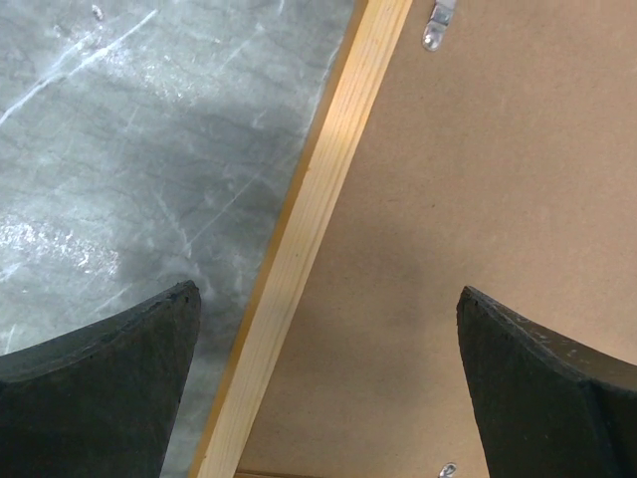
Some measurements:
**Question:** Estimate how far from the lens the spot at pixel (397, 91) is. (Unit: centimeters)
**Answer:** 16.4 centimeters

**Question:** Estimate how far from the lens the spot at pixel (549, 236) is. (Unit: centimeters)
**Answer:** 19.7 centimeters

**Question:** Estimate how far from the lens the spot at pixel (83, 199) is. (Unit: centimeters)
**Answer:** 15.5 centimeters

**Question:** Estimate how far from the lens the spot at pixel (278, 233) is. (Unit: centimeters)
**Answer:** 17.0 centimeters

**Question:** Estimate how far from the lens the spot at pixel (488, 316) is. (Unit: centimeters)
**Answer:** 11.3 centimeters

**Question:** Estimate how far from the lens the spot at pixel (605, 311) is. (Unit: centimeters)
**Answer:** 21.6 centimeters

